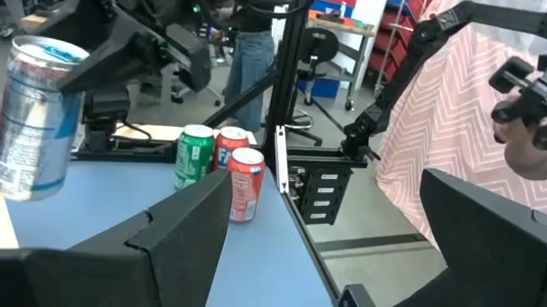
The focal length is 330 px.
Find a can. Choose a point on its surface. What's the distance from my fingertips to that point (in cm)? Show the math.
Where the fingertips would meet: at (327, 184), depth ~ 11.0 cm
Can: at (33, 118), depth ~ 26.9 cm
Ahead = object depth - fingertip depth = 26.9 - 11.0 = 15.9 cm
Right of the fingertips ~ -22.7 cm
Down from the fingertips ~ -2.6 cm
Distance = sqrt(ahead**2 + right**2 + down**2) = sqrt(15.9**2 + (-22.7)**2 + (-2.6)**2) = 27.8 cm
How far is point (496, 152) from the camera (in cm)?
177.7
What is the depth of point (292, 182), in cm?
85.6
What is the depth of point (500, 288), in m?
0.072
